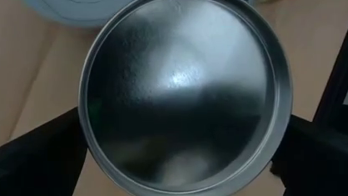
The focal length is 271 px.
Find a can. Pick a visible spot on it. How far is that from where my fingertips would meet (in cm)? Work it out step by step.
Where the fingertips would meet: at (180, 120), depth ≈ 11.0 cm
Can: at (186, 91), depth ≈ 8.4 cm
Forward = object depth - fingertip depth = 8.4 - 11.0 = -2.6 cm
Right of the fingertips ≈ 0.0 cm
Down from the fingertips ≈ -1.4 cm
Straight-line distance = √(forward² + right² + down²) = √((-2.6)² + 0.0² + (-1.4)²) = 3.0 cm
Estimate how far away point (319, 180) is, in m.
0.07
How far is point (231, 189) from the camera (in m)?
0.08
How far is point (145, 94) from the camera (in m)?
0.08
